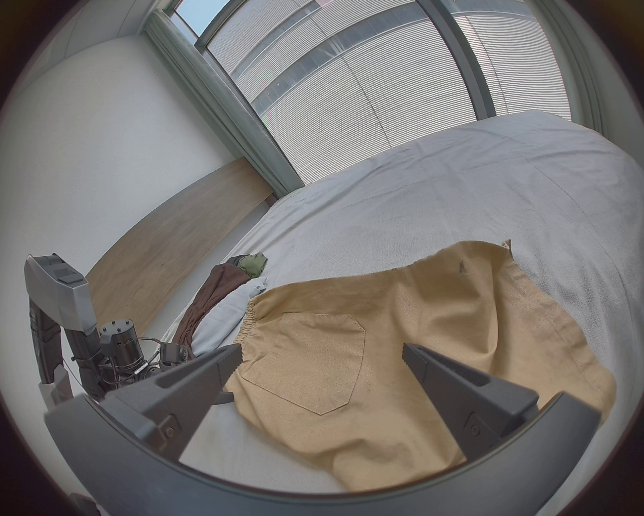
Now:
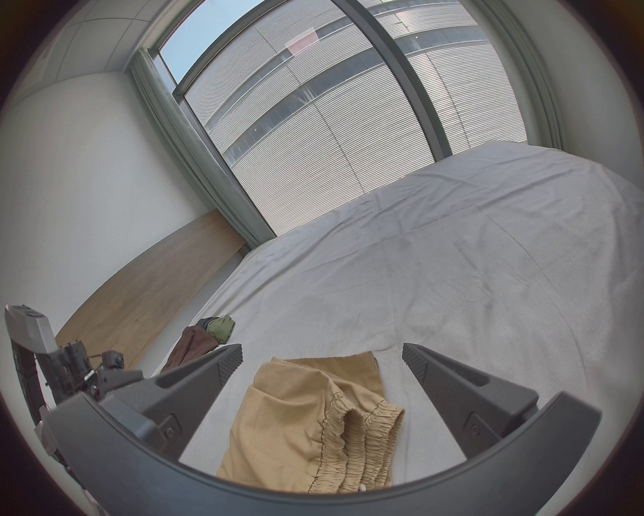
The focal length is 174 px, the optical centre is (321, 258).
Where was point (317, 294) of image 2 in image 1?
[361, 224]
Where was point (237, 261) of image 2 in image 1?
[265, 209]
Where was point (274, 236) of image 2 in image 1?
[303, 185]
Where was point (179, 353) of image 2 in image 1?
[208, 290]
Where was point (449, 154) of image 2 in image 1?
[492, 115]
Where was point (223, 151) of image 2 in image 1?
[250, 101]
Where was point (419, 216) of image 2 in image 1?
[467, 160]
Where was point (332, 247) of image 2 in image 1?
[374, 186]
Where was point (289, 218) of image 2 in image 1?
[318, 170]
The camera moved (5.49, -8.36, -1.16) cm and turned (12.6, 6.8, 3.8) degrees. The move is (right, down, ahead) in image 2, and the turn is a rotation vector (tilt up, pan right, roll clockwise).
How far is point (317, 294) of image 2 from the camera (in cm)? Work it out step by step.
Same point in image 1: (361, 224)
Lens distortion: small
Corrected for the turn = (361, 224) rotated by (-12.6, -6.8, -3.8) degrees = (338, 261)
Shift in y = 261 − 294 = -33 px
Pixels from centre = 261 − 258 = 3 px
Depth = (focal length × move down − pixels from centre × move ahead) / shift = (174 × (-8.36) − 3 × (-1.16)) / (-33) = (-1454.64 − (-3.48)) / (-33) = -1451.16 / (-33) = 44.0 cm
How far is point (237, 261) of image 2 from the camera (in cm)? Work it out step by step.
Same point in image 1: (265, 209)
Lens distortion: small
Corrected for the turn = (265, 209) rotated by (-12.6, -6.8, -3.8) degrees = (242, 252)
Shift in y = 252 − 261 = -9 px, too small to triangulate
Depth by eye ≈ 132.4 cm
